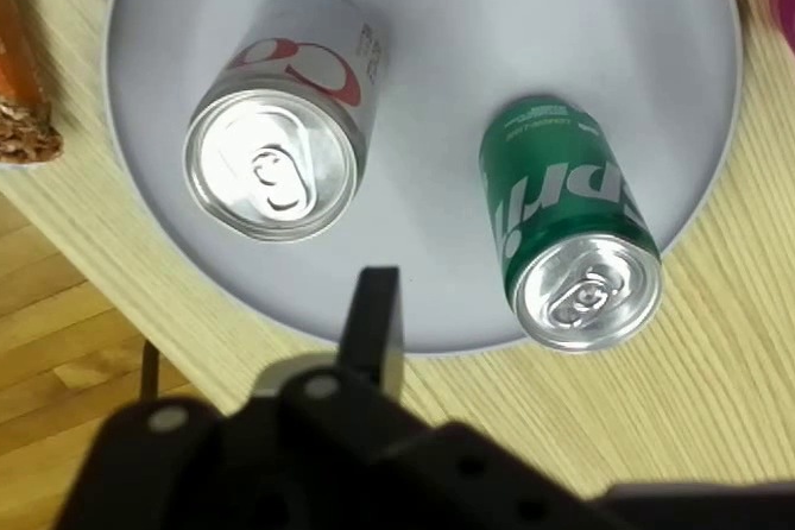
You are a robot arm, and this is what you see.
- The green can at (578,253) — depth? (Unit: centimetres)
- 29.0 cm
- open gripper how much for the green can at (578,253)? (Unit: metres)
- 0.053 m
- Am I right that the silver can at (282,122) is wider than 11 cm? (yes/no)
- No
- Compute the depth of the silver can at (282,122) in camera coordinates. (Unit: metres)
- 0.265 m
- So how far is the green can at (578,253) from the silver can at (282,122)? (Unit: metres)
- 0.105 m
